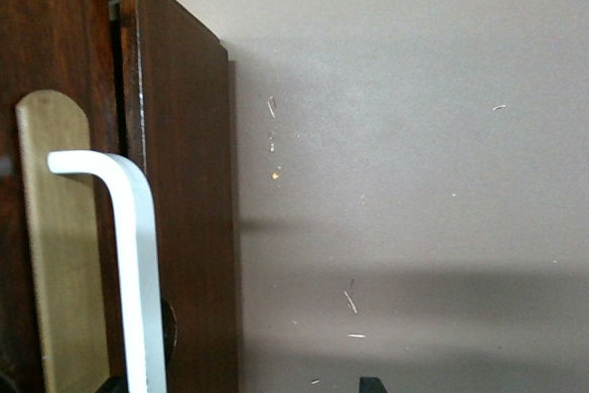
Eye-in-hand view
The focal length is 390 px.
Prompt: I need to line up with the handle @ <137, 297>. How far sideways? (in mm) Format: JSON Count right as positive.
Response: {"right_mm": -33}

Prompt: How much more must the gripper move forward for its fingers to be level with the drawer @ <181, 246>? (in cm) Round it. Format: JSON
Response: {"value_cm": 4}

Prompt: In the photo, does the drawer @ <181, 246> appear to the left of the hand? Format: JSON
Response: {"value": true}

